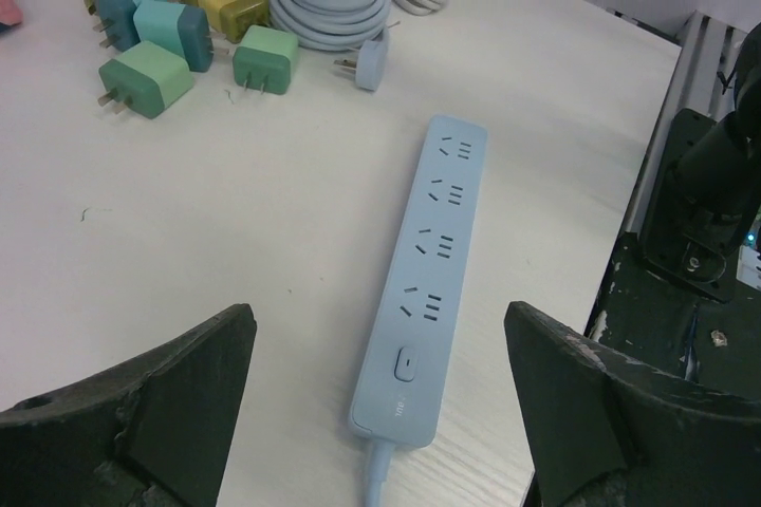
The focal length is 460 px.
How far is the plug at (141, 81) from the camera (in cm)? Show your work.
Physical span ≈ 4.6 cm
Endpoints: (124, 52), (160, 112)
Span in the image = sqrt((160 - 124)^2 + (112 - 52)^2) = 70 px
Depth = focal length * physical span / span in the image = 460 * 4.6 / 70 = 30.2 cm
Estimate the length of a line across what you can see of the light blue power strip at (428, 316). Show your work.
Physical span ≈ 4.2 cm
Endpoints: (381, 304), (454, 323)
Span in the image = sqrt((454 - 381)^2 + (323 - 304)^2) = 75 px
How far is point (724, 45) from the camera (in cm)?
51.4
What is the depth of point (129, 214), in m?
0.285
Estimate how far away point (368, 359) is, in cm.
23.7
